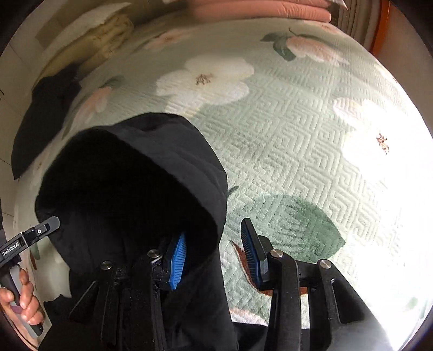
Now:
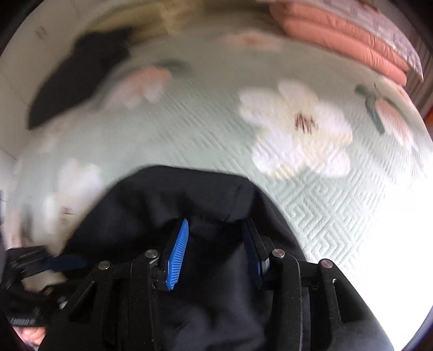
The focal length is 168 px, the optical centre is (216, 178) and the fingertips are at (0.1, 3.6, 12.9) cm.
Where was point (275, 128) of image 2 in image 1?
[180, 91]
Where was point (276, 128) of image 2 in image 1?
[182, 91]
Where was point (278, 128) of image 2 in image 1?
[183, 90]
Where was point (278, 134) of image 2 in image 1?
[182, 94]
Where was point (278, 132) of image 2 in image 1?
[183, 93]
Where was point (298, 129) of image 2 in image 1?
[199, 84]
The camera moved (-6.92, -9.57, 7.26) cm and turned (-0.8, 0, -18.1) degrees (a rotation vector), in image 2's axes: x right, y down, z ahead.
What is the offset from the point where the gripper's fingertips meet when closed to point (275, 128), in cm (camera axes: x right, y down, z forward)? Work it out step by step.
Match in image 1: (180, 91)
Lens distortion: too large to triangulate
Depth ~ 15.0 cm
Right of the camera ~ 5.6 cm
Down from the camera ~ -4.9 cm
From the fingertips = (right, down, depth) - fingertips = (5.6, -4.9, 15.0) - (0.1, 3.6, 12.9) = (5.5, -8.5, 2.1) cm
Between the fingers? no
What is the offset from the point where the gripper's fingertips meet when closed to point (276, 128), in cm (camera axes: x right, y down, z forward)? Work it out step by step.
Match in image 1: (182, 91)
Lens distortion: too large to triangulate
Depth ~ 15.0 cm
Right of the camera ~ 5.8 cm
Down from the camera ~ -4.9 cm
From the fingertips = (right, down, depth) - fingertips = (5.8, -4.9, 15.0) - (0.1, 3.6, 12.9) = (5.7, -8.5, 2.1) cm
Between the fingers? no
